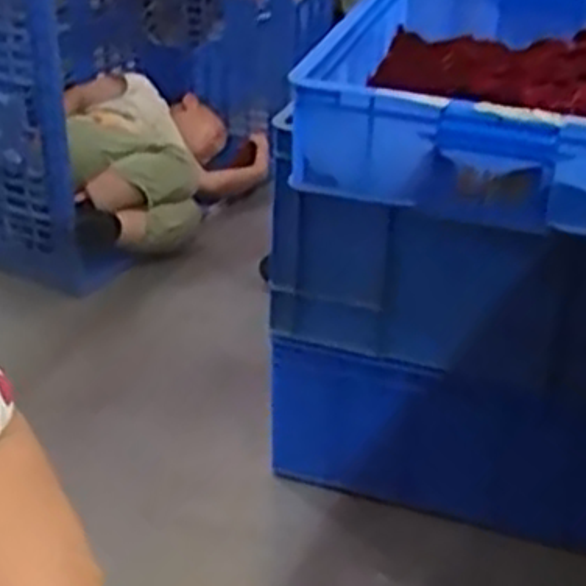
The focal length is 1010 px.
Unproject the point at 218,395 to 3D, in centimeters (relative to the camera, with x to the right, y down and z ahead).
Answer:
(-12.1, 16.7, 165.2)

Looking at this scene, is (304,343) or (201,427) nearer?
(304,343)

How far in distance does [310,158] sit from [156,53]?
1.92 m

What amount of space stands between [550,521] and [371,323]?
0.35 metres

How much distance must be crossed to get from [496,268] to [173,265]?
103.1 cm

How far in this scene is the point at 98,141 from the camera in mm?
2168

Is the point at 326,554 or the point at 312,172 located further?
the point at 326,554

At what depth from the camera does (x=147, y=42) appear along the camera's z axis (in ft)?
9.28

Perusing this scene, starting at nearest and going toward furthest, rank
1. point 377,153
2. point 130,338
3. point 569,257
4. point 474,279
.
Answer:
point 377,153 → point 569,257 → point 474,279 → point 130,338

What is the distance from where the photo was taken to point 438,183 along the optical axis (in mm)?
968

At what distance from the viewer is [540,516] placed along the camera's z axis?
1297 millimetres

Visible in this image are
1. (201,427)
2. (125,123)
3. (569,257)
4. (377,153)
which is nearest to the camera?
(377,153)

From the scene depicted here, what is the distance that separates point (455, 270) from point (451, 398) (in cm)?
19.0

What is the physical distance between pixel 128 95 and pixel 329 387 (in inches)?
50.42

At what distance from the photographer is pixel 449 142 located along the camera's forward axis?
978 mm

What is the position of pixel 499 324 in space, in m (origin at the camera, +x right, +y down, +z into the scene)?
(0.251, 0.039, 1.223)

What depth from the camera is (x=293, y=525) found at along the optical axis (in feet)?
4.67

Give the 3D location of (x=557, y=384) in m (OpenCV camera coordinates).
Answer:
(0.320, 0.110, 1.211)

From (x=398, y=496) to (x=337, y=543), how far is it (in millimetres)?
106

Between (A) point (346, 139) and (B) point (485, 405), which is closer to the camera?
(A) point (346, 139)

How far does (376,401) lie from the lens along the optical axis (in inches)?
53.27

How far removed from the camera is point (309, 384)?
1372 mm

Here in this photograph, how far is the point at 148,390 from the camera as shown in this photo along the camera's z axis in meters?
1.73
